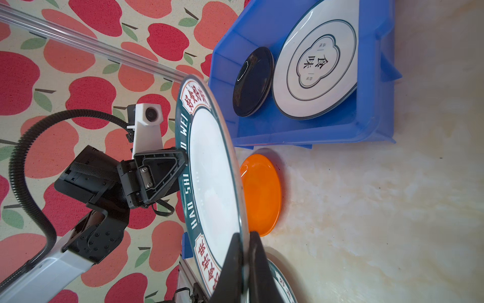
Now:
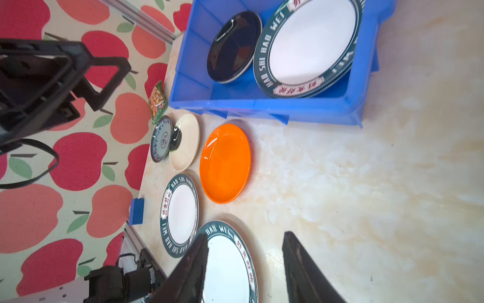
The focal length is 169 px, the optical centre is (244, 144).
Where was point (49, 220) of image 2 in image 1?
[122, 256]
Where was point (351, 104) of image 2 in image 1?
[363, 129]
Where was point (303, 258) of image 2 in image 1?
on the gripper
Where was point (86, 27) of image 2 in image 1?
[139, 94]
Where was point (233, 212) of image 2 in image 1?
[272, 245]
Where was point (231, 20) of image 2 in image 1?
[246, 61]
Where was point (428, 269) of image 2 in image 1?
out of view
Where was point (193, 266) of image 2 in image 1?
on the gripper
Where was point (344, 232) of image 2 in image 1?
[402, 269]
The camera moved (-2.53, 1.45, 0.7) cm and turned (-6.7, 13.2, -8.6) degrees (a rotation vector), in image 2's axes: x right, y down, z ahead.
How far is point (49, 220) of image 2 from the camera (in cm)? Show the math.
Same point in image 1: (122, 256)
Lens distortion: small, but non-square pixels can throw off triangulation
Estimated depth: about 53.7 cm
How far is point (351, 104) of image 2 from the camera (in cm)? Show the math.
Same point in image 1: (363, 129)
Lens distortion: small
With the camera's turn undone = (363, 129) rotated by (6.7, -13.2, 8.6) degrees = (315, 125)
Parallax in x = 315 - 351 = -36 px
Pixels from centre = 315 - 244 = 71 px
Depth = (focal length * move right - pixels from centre * move ahead) / parallax = (169 * (-2.53) - 71 * 0.7) / (-36) = (-427.57 - 49.7) / (-36) = -477.27 / (-36) = 13.3 cm
